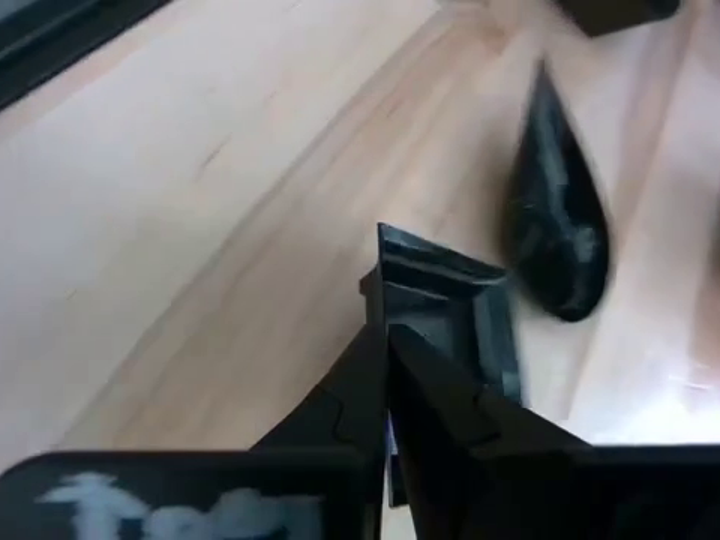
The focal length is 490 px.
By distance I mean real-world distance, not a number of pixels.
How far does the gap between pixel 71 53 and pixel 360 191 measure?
0.297 ft

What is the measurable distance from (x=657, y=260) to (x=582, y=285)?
0.207ft

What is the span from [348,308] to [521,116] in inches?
4.64

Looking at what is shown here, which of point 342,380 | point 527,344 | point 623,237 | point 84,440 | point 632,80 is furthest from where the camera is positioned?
point 632,80

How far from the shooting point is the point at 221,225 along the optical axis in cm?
13.4

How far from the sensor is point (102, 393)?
11.0cm

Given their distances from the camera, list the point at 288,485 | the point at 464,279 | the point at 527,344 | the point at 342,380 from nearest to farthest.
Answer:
the point at 288,485
the point at 342,380
the point at 464,279
the point at 527,344

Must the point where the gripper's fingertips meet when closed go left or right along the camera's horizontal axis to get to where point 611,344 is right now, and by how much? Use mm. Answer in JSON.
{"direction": "right", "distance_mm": 85}

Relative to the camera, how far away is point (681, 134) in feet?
0.817

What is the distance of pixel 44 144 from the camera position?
12.1 cm

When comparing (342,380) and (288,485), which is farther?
(342,380)

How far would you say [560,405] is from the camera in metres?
0.163

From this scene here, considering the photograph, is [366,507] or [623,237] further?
[623,237]

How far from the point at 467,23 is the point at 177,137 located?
0.137 metres

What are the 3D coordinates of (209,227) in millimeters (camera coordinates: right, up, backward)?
(-41, 12, -133)

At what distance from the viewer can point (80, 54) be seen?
13.3 cm

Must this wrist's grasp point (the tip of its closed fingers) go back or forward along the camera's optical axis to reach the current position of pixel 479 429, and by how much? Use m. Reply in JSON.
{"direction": "back", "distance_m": 0.047}

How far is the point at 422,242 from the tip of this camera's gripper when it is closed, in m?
0.034

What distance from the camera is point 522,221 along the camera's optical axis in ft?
0.545

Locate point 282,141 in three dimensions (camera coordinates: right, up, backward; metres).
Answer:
(-0.024, 0.040, -0.151)

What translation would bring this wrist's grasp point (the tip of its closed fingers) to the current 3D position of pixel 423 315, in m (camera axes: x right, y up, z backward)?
(0.009, 0.006, -0.025)

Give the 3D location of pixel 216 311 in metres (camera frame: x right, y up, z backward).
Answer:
(-0.037, -0.011, -0.126)

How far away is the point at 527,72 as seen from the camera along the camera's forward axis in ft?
0.698

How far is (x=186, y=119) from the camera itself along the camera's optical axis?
0.140m

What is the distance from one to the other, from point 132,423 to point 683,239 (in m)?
0.231

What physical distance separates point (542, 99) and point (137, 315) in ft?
0.502

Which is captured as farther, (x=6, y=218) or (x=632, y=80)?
(x=632, y=80)
